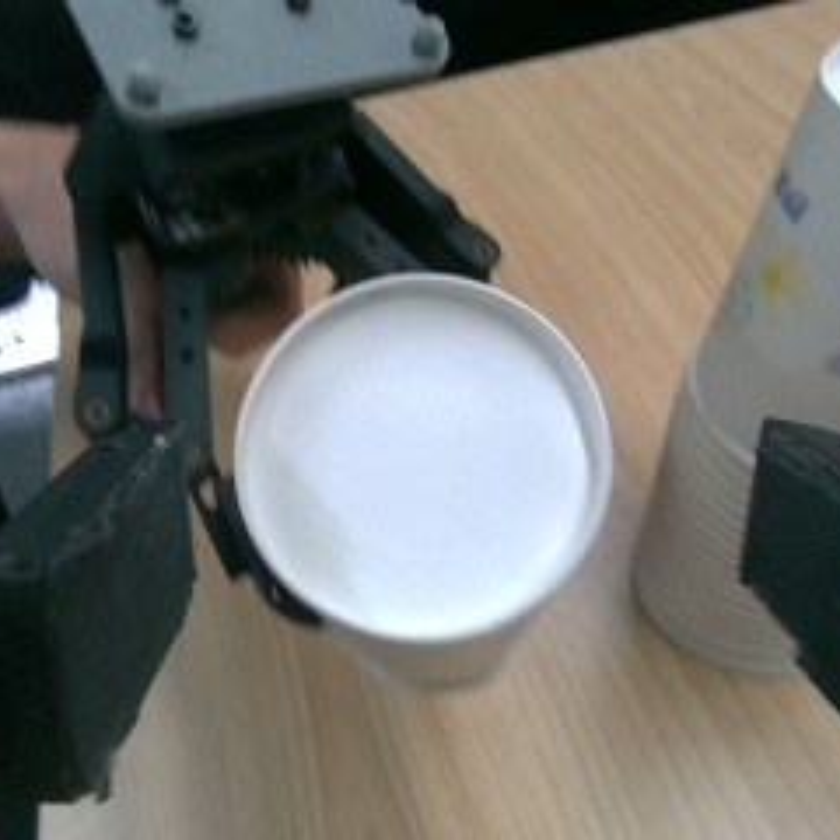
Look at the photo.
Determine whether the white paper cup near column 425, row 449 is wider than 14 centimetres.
No.
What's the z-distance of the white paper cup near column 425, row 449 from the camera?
About 12.3 centimetres.
